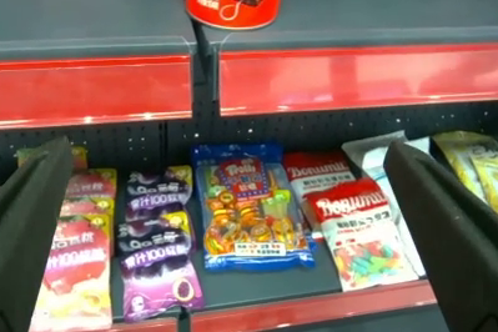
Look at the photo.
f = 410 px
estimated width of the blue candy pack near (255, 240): 0.155 metres.
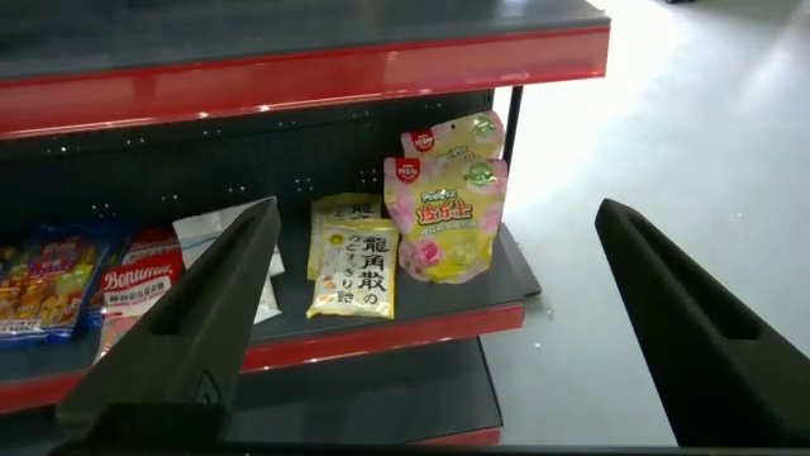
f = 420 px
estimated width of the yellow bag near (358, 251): 0.118 metres.
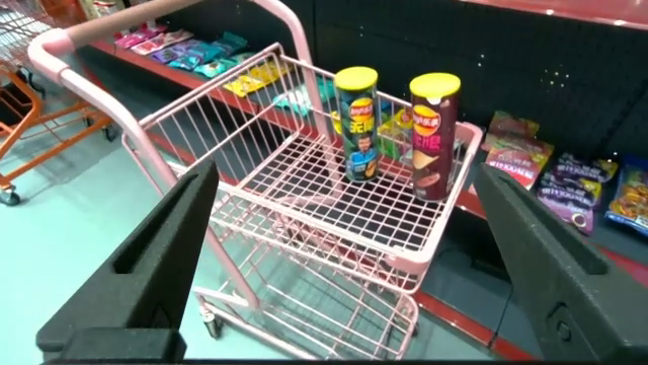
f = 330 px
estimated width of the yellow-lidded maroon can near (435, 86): 0.061 metres.
